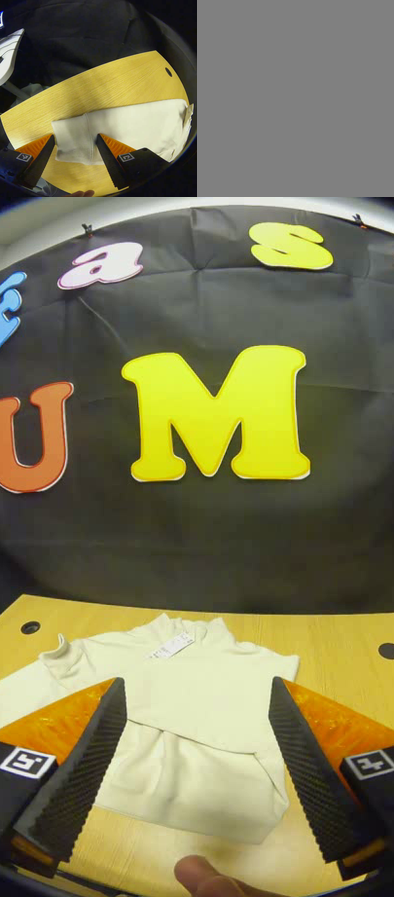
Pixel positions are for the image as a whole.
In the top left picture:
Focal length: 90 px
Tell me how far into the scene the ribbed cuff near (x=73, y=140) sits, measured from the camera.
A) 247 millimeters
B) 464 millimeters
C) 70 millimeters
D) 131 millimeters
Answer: D) 131 millimeters
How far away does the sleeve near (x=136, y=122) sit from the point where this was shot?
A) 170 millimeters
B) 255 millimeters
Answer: A) 170 millimeters
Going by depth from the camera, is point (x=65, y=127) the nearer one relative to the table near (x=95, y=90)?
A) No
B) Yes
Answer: B) Yes
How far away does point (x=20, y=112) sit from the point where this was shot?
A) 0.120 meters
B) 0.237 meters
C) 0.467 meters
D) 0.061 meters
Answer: A) 0.120 meters
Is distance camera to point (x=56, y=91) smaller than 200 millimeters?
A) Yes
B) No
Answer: A) Yes
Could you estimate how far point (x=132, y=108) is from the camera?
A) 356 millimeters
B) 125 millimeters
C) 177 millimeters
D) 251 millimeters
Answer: C) 177 millimeters
